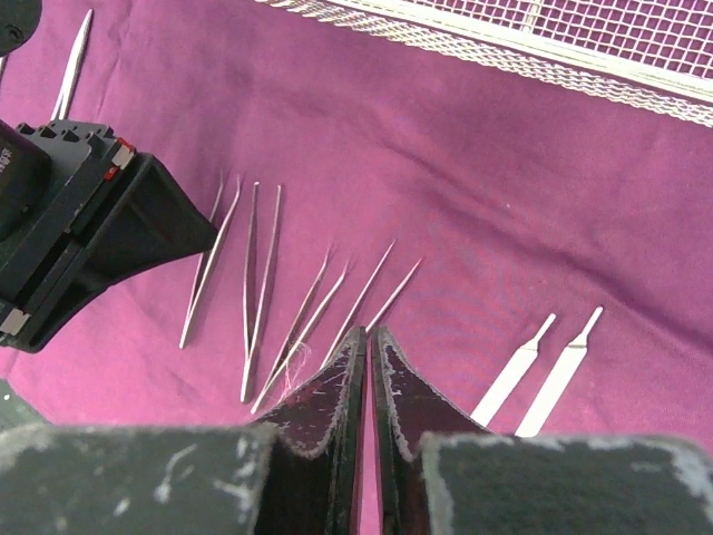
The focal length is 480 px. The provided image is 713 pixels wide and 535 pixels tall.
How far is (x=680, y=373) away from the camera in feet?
0.682

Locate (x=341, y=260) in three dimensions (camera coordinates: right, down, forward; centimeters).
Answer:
(-0.8, -0.4, 27.2)

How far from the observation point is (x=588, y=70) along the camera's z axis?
16.0 centimetres

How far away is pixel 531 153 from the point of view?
226 mm

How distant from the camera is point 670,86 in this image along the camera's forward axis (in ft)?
0.499

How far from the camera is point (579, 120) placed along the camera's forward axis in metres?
0.217

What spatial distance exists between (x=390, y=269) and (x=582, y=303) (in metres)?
0.098

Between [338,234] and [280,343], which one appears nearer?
[338,234]

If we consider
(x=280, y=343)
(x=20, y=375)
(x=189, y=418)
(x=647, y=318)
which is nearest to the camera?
(x=647, y=318)

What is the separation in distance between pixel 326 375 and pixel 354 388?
0.011 meters

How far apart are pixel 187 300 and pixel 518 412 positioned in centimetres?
21.4

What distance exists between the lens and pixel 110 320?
0.348m

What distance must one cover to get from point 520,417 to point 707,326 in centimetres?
9.5

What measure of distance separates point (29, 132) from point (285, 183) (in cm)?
12.6

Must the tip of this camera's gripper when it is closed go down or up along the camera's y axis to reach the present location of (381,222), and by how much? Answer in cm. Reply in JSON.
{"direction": "up", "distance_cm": 4.6}

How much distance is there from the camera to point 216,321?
311 millimetres

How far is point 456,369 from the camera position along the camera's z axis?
0.823ft

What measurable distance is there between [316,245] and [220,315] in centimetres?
8.3

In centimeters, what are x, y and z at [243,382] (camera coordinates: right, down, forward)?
(-7.0, 7.2, 30.5)

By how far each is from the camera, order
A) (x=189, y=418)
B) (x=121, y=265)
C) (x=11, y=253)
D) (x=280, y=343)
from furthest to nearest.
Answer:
1. (x=189, y=418)
2. (x=280, y=343)
3. (x=121, y=265)
4. (x=11, y=253)

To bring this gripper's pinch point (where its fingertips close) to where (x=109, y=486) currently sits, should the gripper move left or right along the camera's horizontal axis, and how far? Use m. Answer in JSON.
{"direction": "left", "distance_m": 0.020}

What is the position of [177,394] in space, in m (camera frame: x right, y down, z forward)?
(-0.120, 0.085, 0.329)

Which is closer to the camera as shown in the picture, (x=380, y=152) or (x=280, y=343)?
(x=380, y=152)

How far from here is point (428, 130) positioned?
24.6 cm

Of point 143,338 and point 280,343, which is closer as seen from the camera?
point 280,343

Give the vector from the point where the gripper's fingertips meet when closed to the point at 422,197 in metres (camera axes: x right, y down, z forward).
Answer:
(0.030, -0.058, 0.101)

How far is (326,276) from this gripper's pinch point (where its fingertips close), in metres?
0.131
